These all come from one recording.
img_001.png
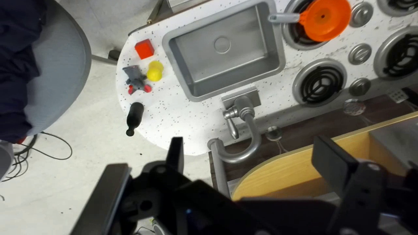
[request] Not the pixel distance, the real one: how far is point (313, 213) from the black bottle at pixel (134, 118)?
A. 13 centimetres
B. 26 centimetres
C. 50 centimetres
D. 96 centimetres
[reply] C. 50 centimetres
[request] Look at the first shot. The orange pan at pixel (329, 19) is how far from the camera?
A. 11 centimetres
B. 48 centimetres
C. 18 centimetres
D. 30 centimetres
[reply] B. 48 centimetres
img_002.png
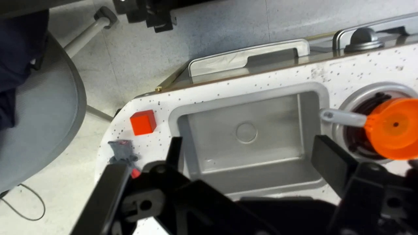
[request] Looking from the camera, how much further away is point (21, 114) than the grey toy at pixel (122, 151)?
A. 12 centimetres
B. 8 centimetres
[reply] A. 12 centimetres
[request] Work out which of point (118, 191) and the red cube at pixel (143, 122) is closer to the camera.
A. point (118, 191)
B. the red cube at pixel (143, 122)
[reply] A. point (118, 191)
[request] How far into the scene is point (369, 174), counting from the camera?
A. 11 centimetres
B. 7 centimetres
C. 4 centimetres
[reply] A. 11 centimetres
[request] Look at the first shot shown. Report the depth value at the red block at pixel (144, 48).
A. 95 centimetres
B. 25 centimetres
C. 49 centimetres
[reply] C. 49 centimetres
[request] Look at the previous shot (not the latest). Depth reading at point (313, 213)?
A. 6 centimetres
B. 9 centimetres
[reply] B. 9 centimetres
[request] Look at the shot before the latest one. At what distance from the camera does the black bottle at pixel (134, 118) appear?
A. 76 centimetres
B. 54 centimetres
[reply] B. 54 centimetres
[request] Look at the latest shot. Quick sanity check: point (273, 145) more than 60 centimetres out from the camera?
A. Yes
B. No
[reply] B. No
